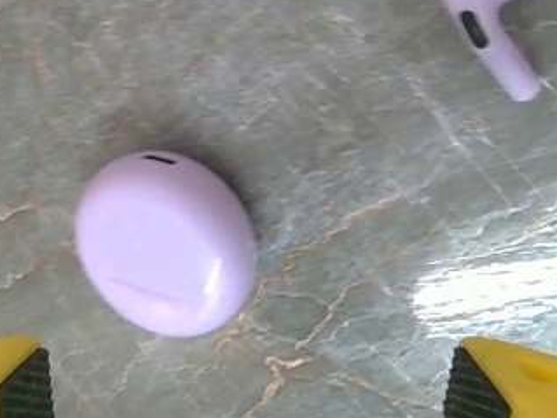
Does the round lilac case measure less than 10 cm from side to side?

Yes.

